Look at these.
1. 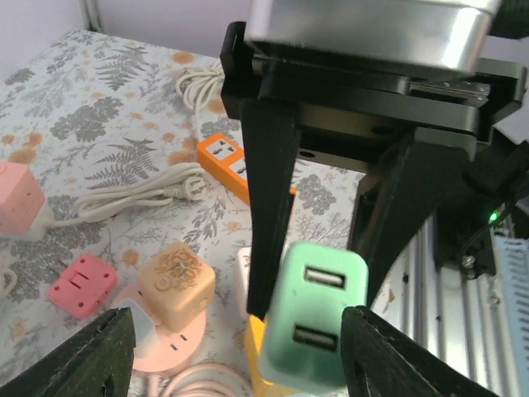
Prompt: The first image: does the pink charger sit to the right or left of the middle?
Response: left

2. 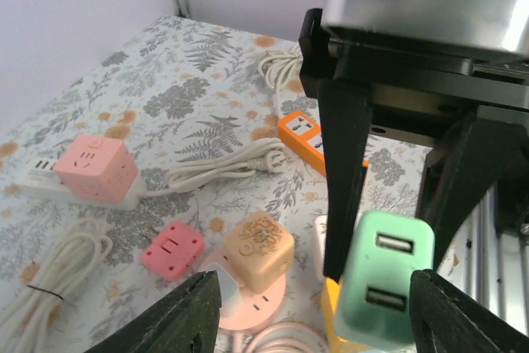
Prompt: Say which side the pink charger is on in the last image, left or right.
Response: left

